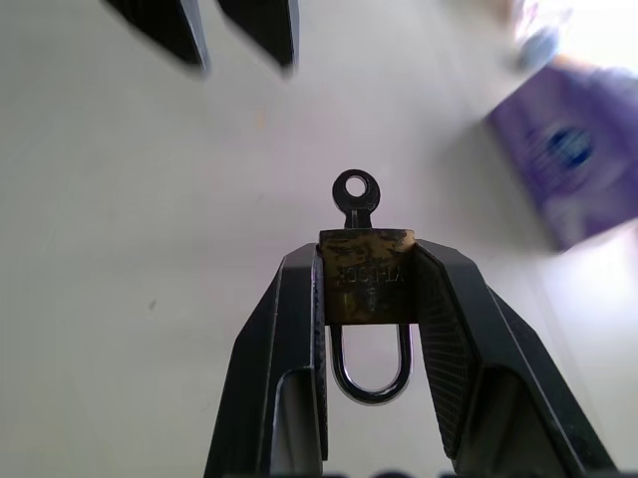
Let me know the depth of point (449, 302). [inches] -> approx. 2.7 inches
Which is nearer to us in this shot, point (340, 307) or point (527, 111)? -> point (340, 307)
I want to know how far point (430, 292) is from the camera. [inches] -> approx. 3.1 inches
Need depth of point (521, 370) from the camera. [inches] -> approx. 2.3 inches
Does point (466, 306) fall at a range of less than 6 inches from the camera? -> yep
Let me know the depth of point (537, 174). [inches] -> approx. 11.2 inches
